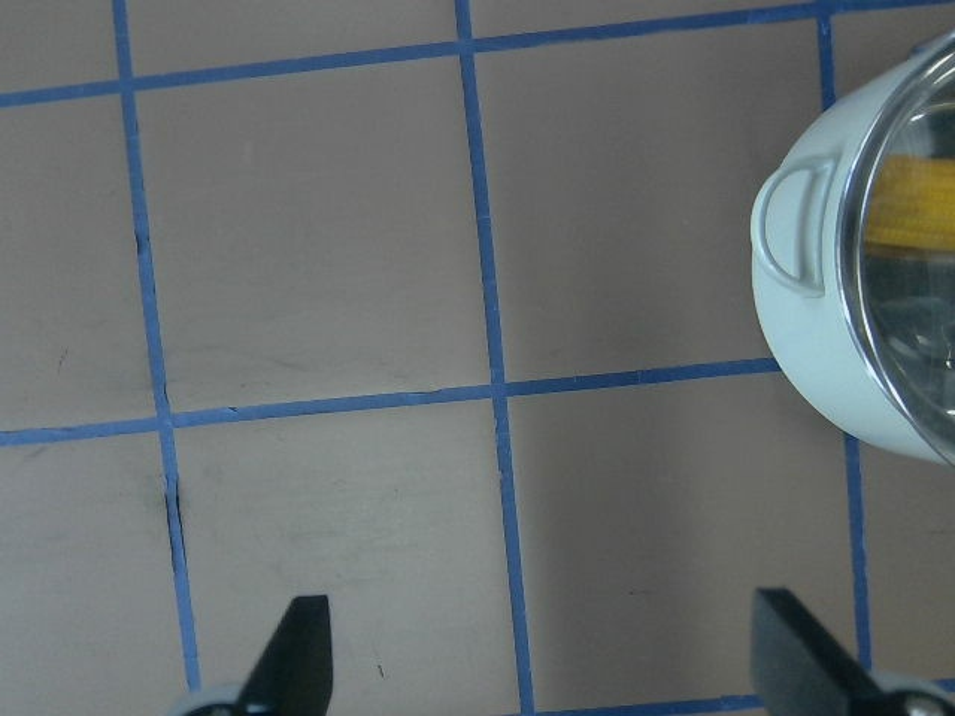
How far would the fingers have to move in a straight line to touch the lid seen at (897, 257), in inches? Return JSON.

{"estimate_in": 14.1}

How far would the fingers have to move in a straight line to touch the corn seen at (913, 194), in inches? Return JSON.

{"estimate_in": 13.4}

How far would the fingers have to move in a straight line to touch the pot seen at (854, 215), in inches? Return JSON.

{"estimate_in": 11.0}

